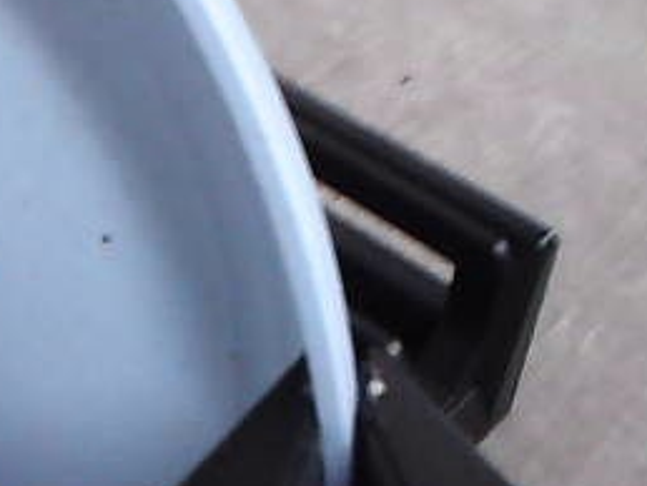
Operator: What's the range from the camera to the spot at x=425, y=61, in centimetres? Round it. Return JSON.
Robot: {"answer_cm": 51}
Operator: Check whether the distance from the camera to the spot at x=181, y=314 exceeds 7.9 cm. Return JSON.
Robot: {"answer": true}
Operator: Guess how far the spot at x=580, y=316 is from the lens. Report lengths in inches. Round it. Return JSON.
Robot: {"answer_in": 16}
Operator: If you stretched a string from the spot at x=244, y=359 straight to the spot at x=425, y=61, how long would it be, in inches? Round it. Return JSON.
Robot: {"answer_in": 15}
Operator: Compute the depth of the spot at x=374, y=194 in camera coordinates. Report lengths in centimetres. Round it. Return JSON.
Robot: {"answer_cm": 34}
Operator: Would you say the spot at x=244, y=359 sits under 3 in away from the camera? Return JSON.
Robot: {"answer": false}
